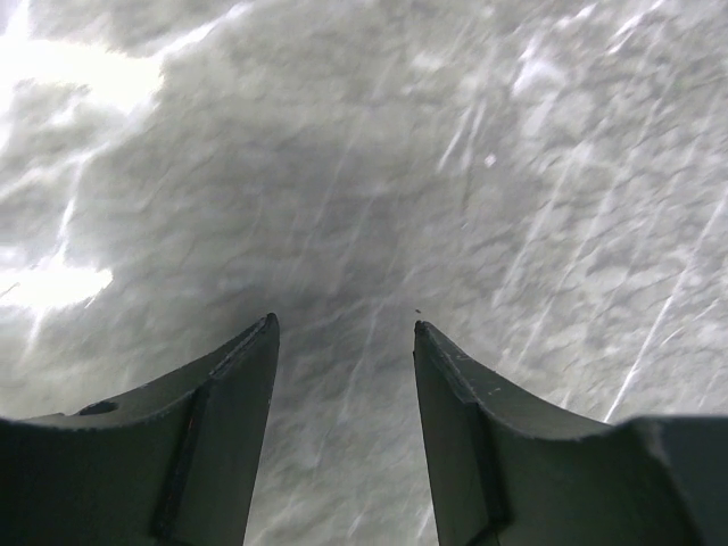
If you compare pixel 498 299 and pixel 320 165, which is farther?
pixel 498 299

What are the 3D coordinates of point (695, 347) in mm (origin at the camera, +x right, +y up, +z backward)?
(189, -41, -250)

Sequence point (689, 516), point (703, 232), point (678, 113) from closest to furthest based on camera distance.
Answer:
point (689, 516) < point (678, 113) < point (703, 232)

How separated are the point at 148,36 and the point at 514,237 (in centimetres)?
14.3

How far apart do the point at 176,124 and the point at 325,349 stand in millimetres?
89

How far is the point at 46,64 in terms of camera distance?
11.2 centimetres

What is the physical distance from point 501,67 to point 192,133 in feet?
0.36

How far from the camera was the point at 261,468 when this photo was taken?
166 mm

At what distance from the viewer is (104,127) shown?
4.71 inches

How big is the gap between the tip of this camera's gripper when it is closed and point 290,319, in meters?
0.02

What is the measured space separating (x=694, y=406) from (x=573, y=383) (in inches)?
4.32

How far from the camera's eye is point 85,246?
4.95 inches

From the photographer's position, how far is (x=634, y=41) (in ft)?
0.58

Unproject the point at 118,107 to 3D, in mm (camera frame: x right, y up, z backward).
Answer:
(-66, 46, -120)

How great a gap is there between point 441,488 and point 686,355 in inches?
8.72

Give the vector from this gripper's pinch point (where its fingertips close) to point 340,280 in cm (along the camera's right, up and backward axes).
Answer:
(-0.2, 1.6, -0.8)

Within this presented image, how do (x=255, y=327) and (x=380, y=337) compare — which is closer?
(x=255, y=327)

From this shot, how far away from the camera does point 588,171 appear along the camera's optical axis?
0.19 m

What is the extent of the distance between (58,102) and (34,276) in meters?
0.05

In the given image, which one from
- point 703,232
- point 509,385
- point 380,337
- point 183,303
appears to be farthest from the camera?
point 703,232

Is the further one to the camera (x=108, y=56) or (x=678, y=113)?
(x=678, y=113)

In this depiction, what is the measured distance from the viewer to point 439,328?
17.9cm

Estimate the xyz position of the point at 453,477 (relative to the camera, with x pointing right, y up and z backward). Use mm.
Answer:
(18, -40, -88)

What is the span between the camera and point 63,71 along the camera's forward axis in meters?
0.11

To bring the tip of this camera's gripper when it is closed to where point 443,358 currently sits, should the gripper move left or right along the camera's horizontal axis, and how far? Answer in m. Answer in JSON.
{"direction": "right", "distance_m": 0.025}

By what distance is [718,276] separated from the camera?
0.789 feet

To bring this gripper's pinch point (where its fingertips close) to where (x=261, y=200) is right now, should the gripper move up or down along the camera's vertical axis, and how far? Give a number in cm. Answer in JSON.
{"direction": "up", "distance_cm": 4.1}
